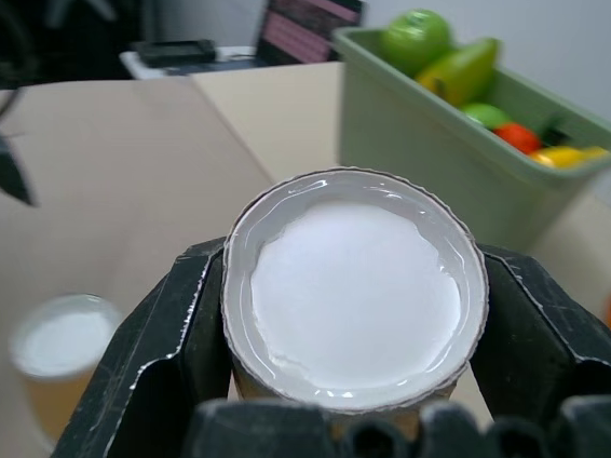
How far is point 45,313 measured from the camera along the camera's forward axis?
0.230 meters

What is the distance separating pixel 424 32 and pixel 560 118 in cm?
15.9

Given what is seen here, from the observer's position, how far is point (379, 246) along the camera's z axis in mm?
87

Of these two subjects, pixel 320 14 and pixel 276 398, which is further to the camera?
pixel 320 14

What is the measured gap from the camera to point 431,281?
0.081 meters

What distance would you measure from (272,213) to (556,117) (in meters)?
0.405

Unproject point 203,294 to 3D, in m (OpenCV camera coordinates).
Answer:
(-0.017, 0.011, 0.071)

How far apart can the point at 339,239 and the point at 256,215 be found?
0.058ft

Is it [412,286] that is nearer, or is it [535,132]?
[412,286]

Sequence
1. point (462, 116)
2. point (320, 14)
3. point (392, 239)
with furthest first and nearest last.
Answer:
point (320, 14), point (462, 116), point (392, 239)

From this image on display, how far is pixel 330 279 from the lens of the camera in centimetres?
8.4

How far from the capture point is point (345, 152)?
0.490 meters

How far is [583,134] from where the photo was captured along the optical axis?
0.380 metres

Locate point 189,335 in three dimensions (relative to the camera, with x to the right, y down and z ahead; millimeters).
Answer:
(-17, 15, 62)

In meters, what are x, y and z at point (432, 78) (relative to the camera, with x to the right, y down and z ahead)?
(0.129, -0.153, 0.431)

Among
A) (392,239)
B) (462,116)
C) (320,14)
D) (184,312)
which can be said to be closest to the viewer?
(184,312)

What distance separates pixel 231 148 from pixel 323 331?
0.482 metres

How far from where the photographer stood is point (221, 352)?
7.8 centimetres

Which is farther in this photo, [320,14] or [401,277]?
[320,14]

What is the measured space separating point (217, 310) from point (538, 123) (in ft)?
1.397

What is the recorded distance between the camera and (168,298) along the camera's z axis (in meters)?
0.068

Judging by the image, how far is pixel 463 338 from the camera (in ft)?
0.240

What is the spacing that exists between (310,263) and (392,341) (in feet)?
0.073
